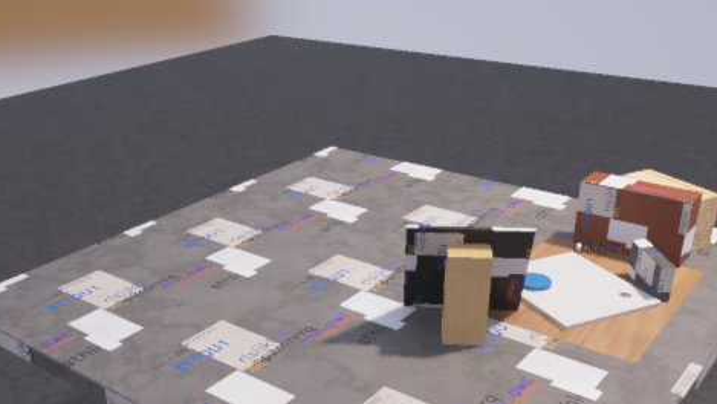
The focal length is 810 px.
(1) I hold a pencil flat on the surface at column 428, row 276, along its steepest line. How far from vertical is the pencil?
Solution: 25°
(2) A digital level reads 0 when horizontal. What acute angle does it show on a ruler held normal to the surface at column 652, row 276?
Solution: 1°
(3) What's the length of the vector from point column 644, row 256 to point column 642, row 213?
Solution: 0.106 m
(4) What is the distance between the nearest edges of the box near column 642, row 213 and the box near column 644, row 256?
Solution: 0.048 m
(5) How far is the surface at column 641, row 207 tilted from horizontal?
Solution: 90°
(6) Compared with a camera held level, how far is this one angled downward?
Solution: 21°
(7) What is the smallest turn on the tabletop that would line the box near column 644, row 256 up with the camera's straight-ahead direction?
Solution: 7°
